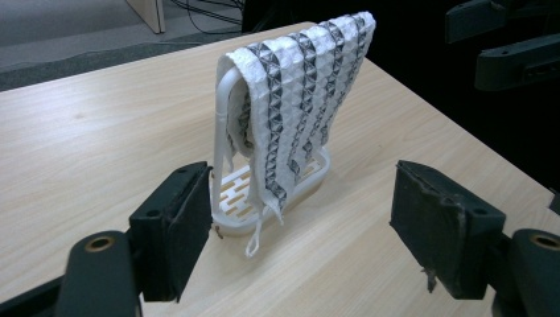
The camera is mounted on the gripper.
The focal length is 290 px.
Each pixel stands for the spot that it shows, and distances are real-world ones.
(1) I'd like to know the distance between the spot at pixel (322, 255) and the spot at pixel (193, 124). Tell me briefly.
Solution: About 23.2 cm, straight-line.
(2) For the spot at pixel (330, 119) and the spot at pixel (353, 103), which is farther from the camera? Tell me briefly.
Solution: the spot at pixel (353, 103)
(3) Which would the camera see as farther away: the spot at pixel (447, 160) or the spot at pixel (17, 20)? Answer in a sentence.
Solution: The spot at pixel (17, 20) is deeper.
(4) Say which is more distant from the camera: the spot at pixel (349, 49) or the spot at pixel (322, 255). Tell me briefly.
Solution: Looks like the spot at pixel (322, 255).
(5) What's the camera's distance to the spot at pixel (193, 124)? Tell me briefly.
Solution: Depth: 38.1 cm.
